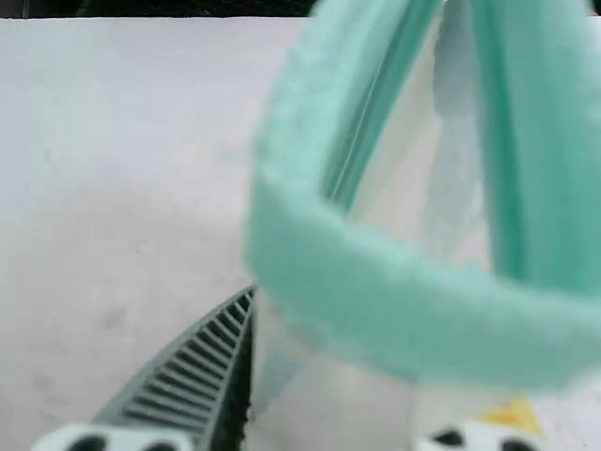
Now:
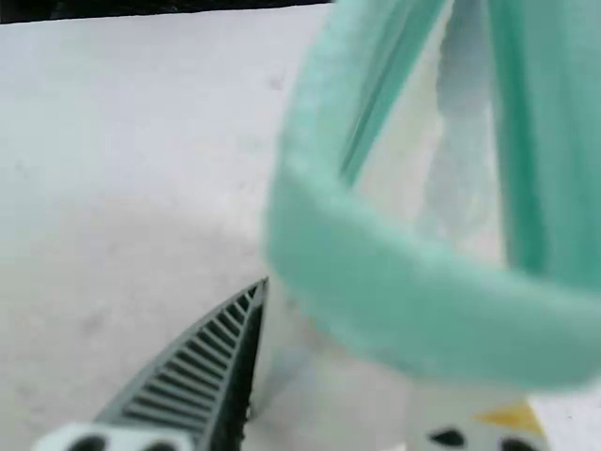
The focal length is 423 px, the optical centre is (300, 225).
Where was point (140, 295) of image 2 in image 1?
[158, 294]
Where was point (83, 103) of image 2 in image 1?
[110, 101]
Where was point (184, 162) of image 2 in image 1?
[207, 164]
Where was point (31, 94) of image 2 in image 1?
[59, 89]
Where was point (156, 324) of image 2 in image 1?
[173, 324]
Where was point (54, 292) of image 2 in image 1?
[75, 286]
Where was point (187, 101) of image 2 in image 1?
[212, 105]
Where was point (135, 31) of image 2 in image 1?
[164, 33]
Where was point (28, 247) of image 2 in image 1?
[51, 240]
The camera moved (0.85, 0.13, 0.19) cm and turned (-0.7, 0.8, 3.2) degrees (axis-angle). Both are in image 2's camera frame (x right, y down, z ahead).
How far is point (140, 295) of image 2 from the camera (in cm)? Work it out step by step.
In image 1: (158, 294)
Lens distortion: small
Corrected for the turn = (158, 294) rotated by (0.7, -0.8, -3.2) degrees = (156, 297)
Disparity in x = 156 − 140 = 16 px
Pixels from centre = 156 − 300 = -144 px
Depth = (focal length × move right − pixels from centre × move ahead) / disparity = (423 × 0.85 − (-144) × 0.19) / 16 = (359.55 − (-27.36)) / 16 = 386.91 / 16 = 24.2 cm
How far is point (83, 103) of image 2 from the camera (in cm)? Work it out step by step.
In image 1: (110, 101)
Lens distortion: small
Corrected for the turn = (110, 101) rotated by (0.7, -0.8, -3.2) degrees = (95, 106)
Disparity in x = 95 − 83 = 12 px
Pixels from centre = 95 − 300 = -205 px
Depth = (focal length × move right − pixels from centre × move ahead) / disparity = (423 × 0.85 − (-205) × 0.19) / 12 = (359.55 − (-38.95)) / 12 = 398.5 / 12 = 33.2 cm
